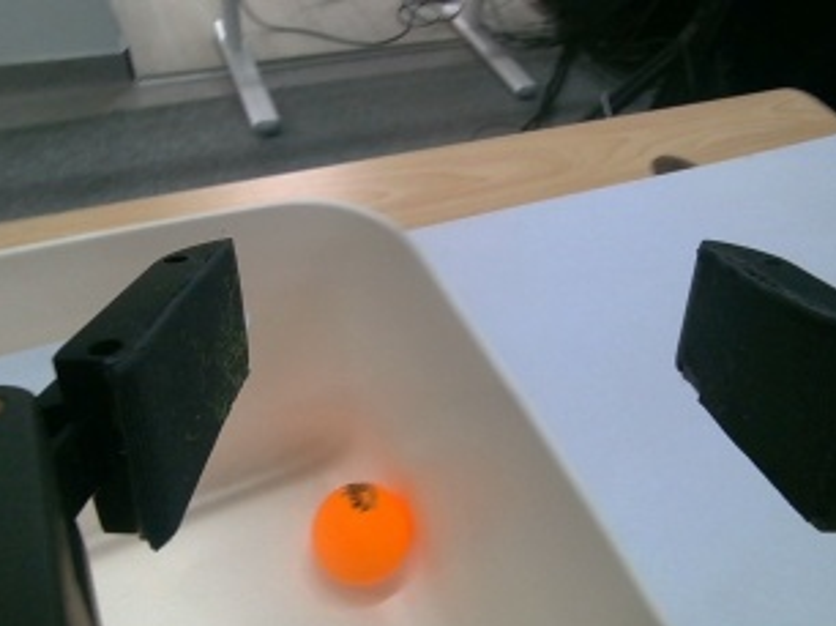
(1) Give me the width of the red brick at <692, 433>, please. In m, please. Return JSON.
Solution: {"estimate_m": null}
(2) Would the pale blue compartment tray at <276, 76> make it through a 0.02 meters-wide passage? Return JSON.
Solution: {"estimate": null}
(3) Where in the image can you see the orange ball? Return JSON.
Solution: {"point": [361, 534]}
